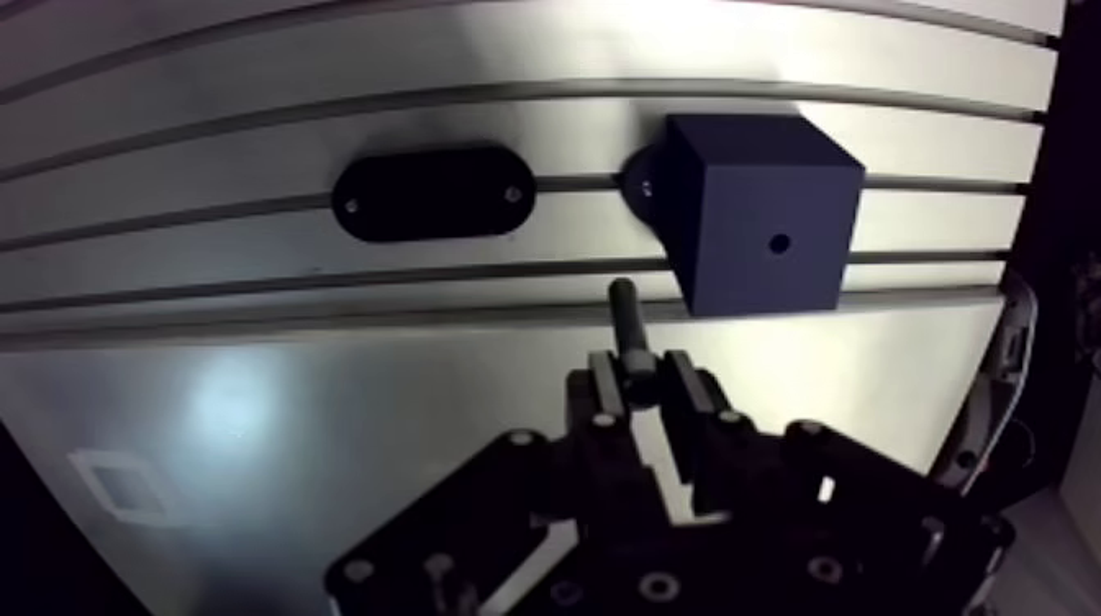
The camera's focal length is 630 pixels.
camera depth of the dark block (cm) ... 24
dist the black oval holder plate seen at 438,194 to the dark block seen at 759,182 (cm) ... 15
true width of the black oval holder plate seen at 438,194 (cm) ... 4
